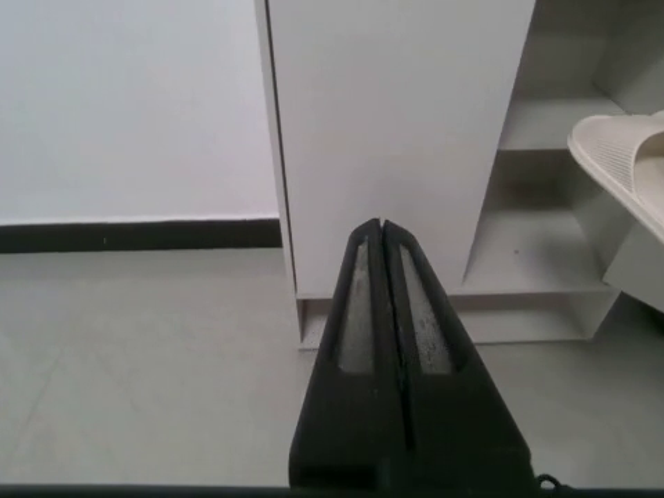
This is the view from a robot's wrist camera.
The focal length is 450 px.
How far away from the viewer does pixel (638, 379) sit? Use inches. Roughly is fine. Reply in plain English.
Approximately 23 in.
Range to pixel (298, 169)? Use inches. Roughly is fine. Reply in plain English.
16 in, roughly.
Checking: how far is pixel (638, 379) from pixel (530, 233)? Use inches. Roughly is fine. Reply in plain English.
Roughly 10 in in a straight line.
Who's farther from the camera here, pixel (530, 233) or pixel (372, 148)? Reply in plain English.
Pixel (530, 233) is further away.
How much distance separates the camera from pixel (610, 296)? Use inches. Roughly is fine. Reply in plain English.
About 22 in from the camera.
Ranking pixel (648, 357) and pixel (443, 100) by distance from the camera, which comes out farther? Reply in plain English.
I'd go with pixel (648, 357).
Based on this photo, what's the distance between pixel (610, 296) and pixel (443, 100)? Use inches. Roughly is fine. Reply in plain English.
15 in or so.
